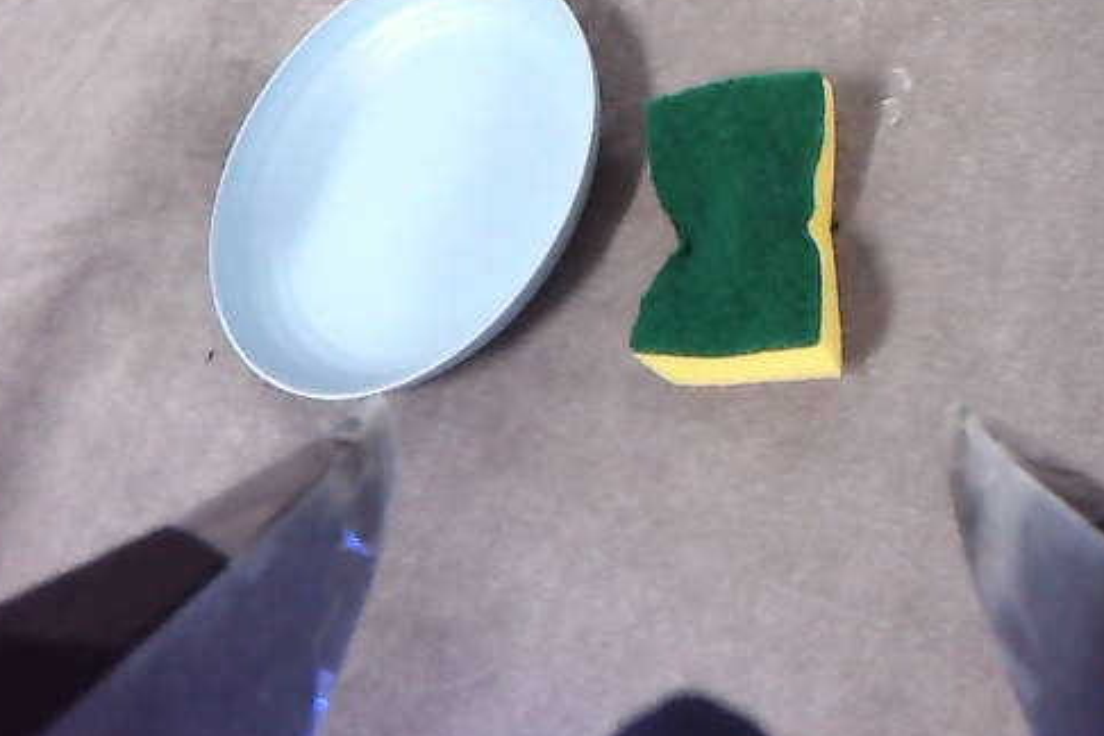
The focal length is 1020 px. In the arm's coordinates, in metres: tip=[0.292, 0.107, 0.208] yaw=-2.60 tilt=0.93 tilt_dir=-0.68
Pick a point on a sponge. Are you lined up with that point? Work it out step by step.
Sponge: at (746, 228)
Spot straight below the gripper: (958, 622)
Offset right in the image ≈ -0.047 m
Offset up in the image ≈ 0.118 m
Image right, in the arm's axes = (cos(yaw), sin(yaw)) = (cos(-2.60), sin(-2.60)) = (-0.857, -0.516)
Image up, in the arm's axes = (-sin(yaw), cos(yaw)) = (0.516, -0.857)
Move = offset right × image right + offset up × image up = -0.047 × (-0.857, -0.516) + 0.118 × (0.516, -0.857) = (0.101, -0.077) m
Target = tip + move = (0.292, 0.107) + (0.101, -0.077) = (0.393, 0.030) m
Length of the move = √(0.101² + (-0.077)²) = 0.127 m
Lined up (within 0.02 m)? 0.127 ≥ 0.02, so no
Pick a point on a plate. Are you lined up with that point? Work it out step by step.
Plate: at (403, 205)
Spot straight below the gripper: (958, 622)
Offset right in the image ≈ -0.215 m
Offset up in the image ≈ 0.180 m
Image right, in the arm's axes = (cos(yaw), sin(yaw)) = (cos(-2.60), sin(-2.60)) = (-0.857, -0.516)
Image up, in the arm's axes = (-sin(yaw), cos(yaw)) = (0.516, -0.857)
Move = offset right × image right + offset up × image up = -0.215 × (-0.857, -0.516) + 0.180 × (0.516, -0.857) = (0.277, -0.043) m
Target = tip + move = (0.292, 0.107) + (0.277, -0.043) = (0.569, 0.064) m
Length of the move = √(0.277² + (-0.043)²) = 0.280 m
Lined up (within 0.02 m)? 0.280 ≥ 0.02, so no
